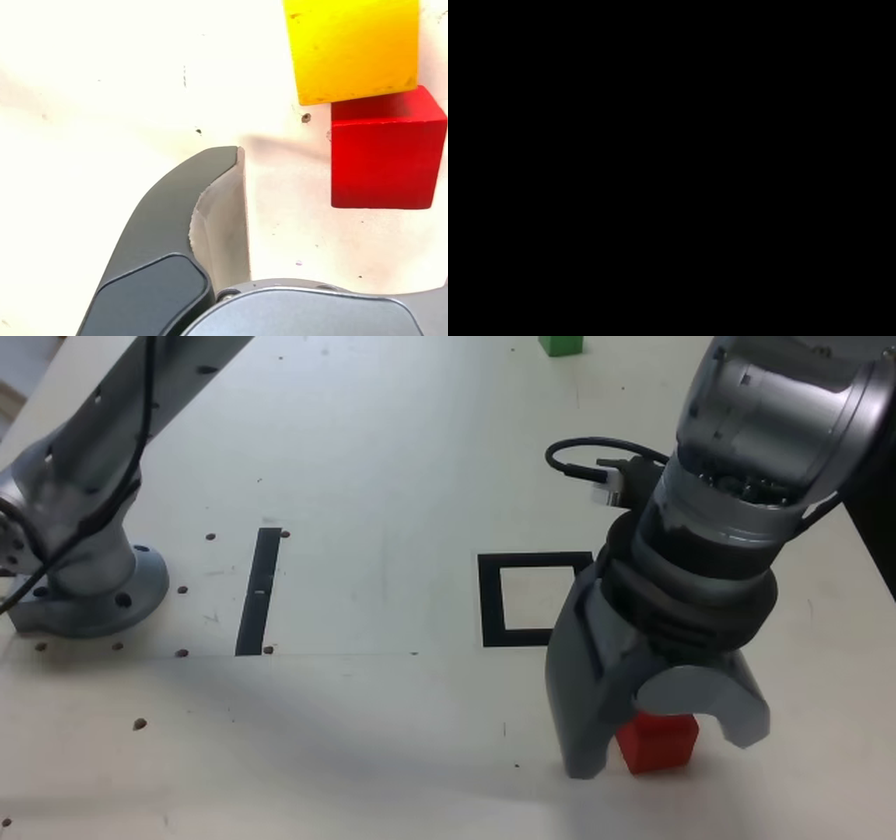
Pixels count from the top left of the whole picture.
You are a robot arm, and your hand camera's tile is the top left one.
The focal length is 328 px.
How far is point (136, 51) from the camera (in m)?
0.169
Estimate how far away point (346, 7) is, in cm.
10.3
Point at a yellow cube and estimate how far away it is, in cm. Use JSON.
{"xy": [352, 39], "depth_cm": 10.7}
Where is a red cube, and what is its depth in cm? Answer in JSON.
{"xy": [386, 151], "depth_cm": 12.4}
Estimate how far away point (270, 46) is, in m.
0.153
